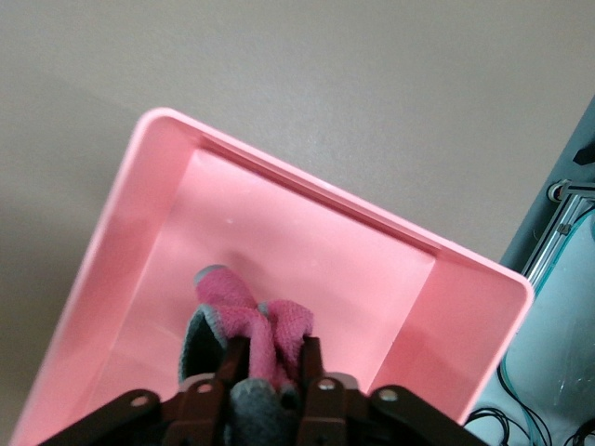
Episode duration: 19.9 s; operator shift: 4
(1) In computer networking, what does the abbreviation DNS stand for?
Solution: Domain Name System
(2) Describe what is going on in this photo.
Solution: A black gripper is at a soft pink and grey knitted item, with a pink plastic bin behind it. The bin rests on a plain greyish surface. Some cables and a metal part are visible at the right edge.
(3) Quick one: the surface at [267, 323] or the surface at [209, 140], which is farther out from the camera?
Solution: surface at [209, 140]
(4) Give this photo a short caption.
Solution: Gripper with knitted item over pink bin
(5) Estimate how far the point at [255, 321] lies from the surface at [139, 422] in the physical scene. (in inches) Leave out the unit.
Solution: 2
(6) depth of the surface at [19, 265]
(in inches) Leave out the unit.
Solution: 11
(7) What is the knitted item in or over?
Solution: A pink plastic bin
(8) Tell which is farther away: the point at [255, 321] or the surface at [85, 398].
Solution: surface at [85, 398]
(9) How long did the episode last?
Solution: The episode lasted 19.9 seconds.
